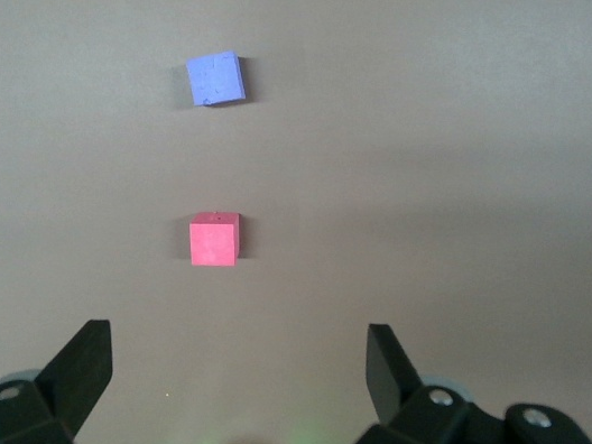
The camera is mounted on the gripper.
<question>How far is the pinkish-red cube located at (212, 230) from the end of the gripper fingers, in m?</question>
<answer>0.422 meters</answer>
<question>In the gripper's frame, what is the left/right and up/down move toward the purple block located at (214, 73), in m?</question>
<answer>0.056 meters to the left, then 0.167 meters up</answer>
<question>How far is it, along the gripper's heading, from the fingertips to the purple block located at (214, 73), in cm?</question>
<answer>39.6 centimeters</answer>
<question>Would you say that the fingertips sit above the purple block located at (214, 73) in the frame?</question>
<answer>no</answer>
